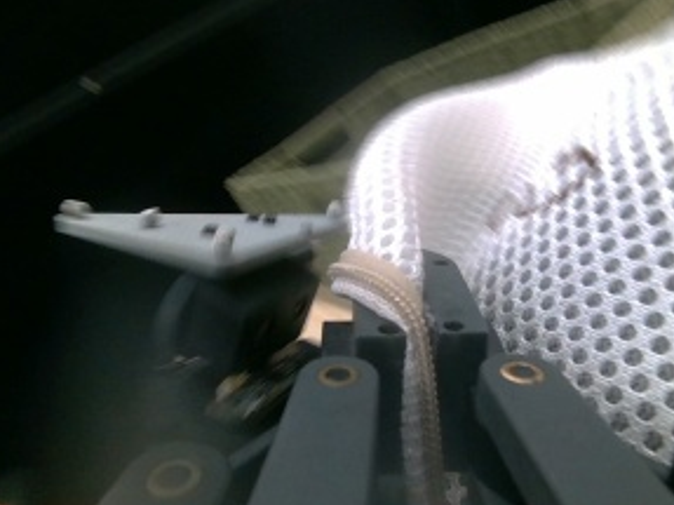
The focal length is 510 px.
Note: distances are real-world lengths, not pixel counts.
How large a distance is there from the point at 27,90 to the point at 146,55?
0.257 meters

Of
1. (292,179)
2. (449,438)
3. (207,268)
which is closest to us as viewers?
(449,438)

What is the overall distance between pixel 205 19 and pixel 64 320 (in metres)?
0.774

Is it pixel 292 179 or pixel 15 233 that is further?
pixel 15 233

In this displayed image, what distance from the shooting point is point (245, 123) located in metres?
1.265

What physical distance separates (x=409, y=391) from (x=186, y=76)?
1.241m

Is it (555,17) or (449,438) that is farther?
(555,17)

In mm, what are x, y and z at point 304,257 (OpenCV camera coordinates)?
(-11, 2, 174)

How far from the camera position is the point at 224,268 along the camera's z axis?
5.81 inches

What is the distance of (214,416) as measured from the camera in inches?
6.36

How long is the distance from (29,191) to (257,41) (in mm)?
615

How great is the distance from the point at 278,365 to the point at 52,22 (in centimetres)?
118.3

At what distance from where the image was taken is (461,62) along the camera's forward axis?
1.772ft

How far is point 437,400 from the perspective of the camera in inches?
3.23

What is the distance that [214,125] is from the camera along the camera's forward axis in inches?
48.84

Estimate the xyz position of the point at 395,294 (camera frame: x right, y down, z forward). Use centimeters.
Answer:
(1.0, 0.8, 9.0)

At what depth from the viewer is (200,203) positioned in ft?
4.170

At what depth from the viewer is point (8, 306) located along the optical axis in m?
1.185

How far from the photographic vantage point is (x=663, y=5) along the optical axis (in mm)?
297

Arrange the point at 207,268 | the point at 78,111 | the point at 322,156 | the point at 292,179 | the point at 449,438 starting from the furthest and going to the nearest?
the point at 78,111 → the point at 322,156 → the point at 292,179 → the point at 207,268 → the point at 449,438

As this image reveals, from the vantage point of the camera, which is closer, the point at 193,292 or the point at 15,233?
the point at 193,292

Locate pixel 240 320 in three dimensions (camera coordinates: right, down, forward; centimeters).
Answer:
(-2.8, 2.0, 14.9)
